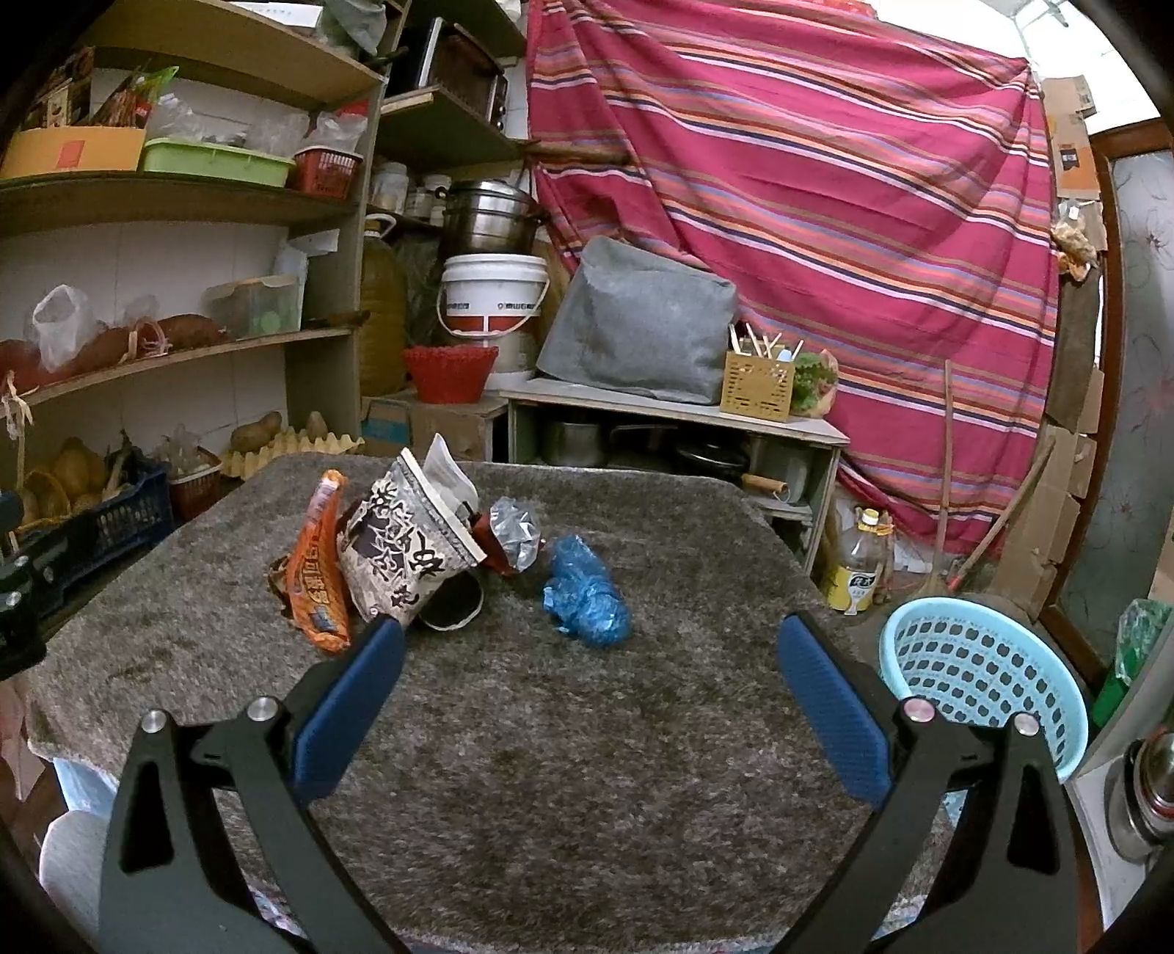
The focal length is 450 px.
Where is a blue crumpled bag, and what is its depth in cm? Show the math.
Location: (587, 595)
Opposite edges: (548, 613), (610, 578)
Apparent size = √((610 − 548)² + (613 − 578)²) = 71 px
Real size ≈ 5.3 cm
Depth = focal length × real size ÷ apparent size = 450 × 5.3 ÷ 71 = 33.6 cm
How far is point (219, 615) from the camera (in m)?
0.277
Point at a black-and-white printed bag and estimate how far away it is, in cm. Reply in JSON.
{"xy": [403, 551], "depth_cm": 27.3}
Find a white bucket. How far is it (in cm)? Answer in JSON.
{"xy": [496, 293], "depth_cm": 108.7}
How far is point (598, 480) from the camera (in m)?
0.626
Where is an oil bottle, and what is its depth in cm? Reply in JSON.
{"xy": [854, 566], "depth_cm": 107.5}
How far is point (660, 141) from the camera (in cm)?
102.6
